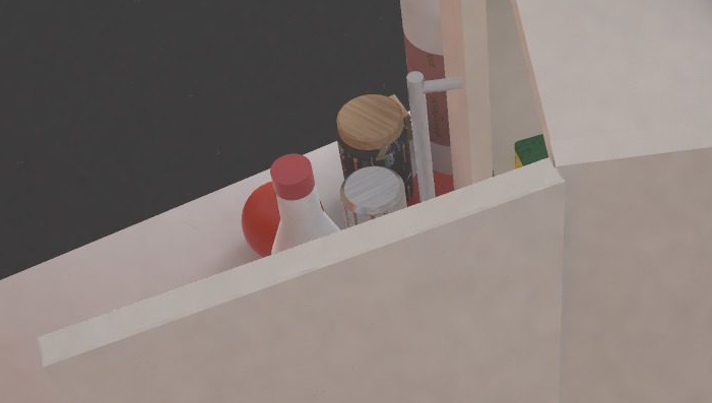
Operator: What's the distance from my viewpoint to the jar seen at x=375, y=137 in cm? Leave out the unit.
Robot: 102
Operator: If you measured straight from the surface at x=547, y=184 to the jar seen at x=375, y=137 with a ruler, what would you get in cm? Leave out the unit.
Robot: 58
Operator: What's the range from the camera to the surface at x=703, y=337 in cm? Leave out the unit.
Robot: 54
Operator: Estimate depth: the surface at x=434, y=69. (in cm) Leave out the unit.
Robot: 102
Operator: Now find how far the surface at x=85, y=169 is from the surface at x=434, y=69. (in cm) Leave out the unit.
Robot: 120
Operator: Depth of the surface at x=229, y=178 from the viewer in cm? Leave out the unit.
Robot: 202
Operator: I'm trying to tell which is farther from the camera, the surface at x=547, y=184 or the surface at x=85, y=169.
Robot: surface at x=85, y=169
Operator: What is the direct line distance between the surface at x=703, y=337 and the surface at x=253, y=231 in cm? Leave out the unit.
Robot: 55
